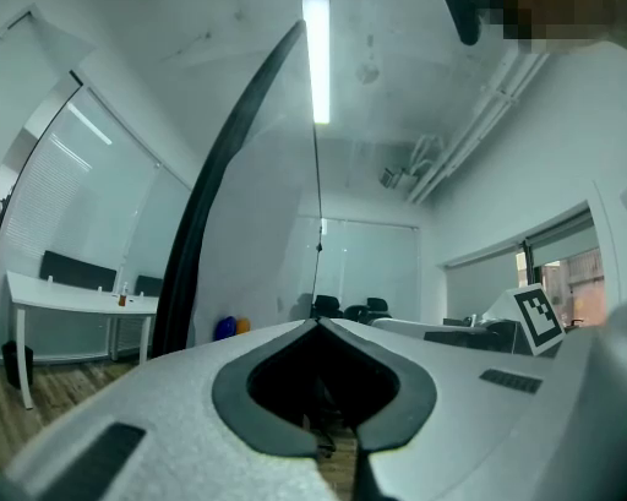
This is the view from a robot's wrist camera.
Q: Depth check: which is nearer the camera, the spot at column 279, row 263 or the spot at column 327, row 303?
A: spot at column 279, row 263
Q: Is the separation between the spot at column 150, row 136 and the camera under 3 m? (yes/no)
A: yes
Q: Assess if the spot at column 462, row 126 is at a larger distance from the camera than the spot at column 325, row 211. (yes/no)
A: no
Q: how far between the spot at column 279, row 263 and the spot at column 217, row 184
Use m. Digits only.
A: 0.21
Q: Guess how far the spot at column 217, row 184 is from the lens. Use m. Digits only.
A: 0.12
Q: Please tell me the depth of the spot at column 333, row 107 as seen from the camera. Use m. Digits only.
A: 2.07
